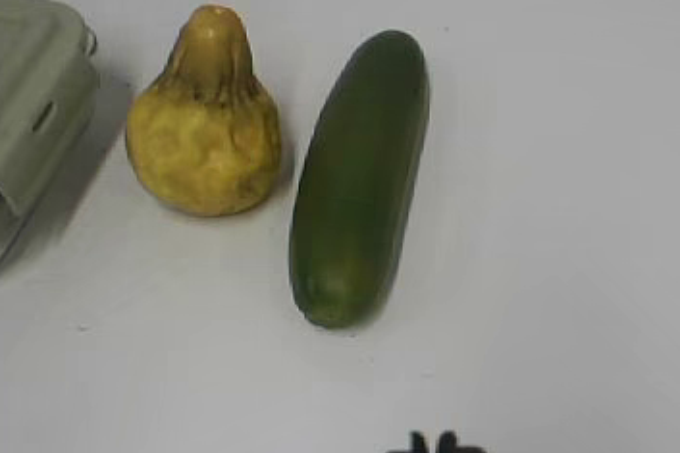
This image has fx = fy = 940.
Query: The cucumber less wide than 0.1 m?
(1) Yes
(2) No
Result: (1)
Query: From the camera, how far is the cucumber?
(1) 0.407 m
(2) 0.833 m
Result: (1)
